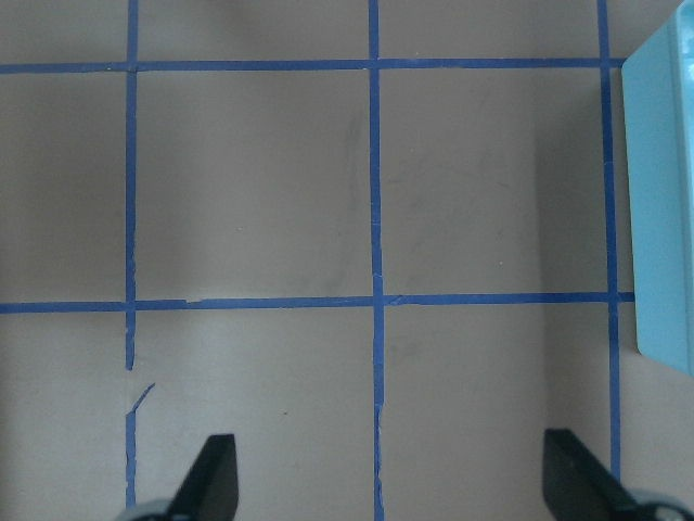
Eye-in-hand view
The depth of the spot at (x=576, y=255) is 20.1 in.
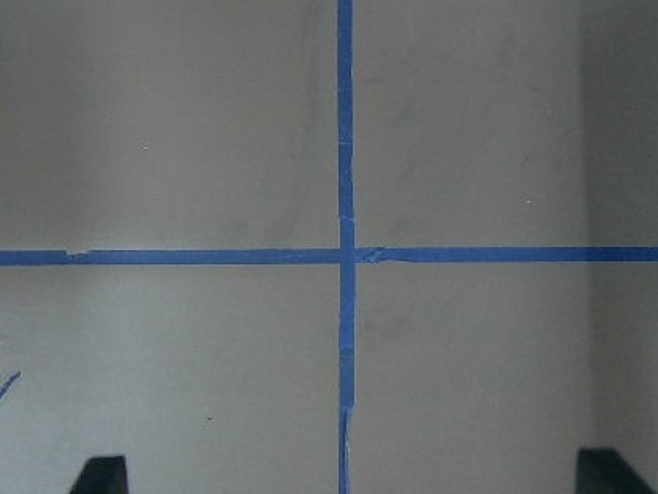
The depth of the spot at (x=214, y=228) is 19.7 in.
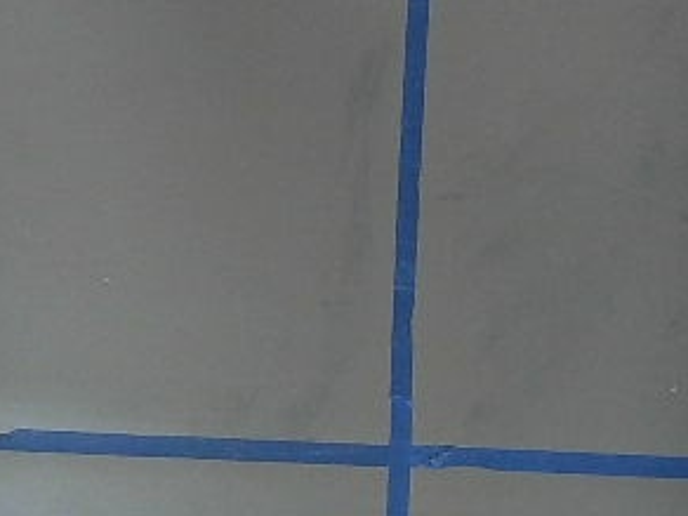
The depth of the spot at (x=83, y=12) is 20.3 in.
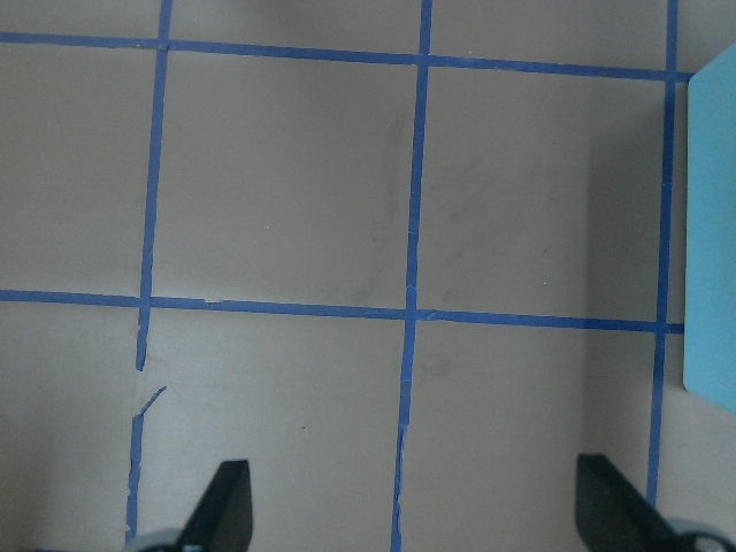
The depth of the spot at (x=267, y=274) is 19.7 in.
